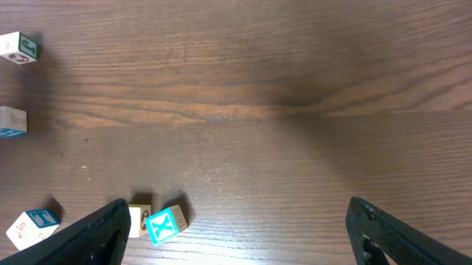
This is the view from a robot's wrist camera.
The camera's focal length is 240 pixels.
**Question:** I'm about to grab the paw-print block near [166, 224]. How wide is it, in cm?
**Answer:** 3.8

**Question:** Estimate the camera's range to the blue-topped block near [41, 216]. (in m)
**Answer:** 0.283

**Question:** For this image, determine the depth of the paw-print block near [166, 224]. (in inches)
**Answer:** 9.7

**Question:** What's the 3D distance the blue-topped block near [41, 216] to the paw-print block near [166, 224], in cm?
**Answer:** 16.4

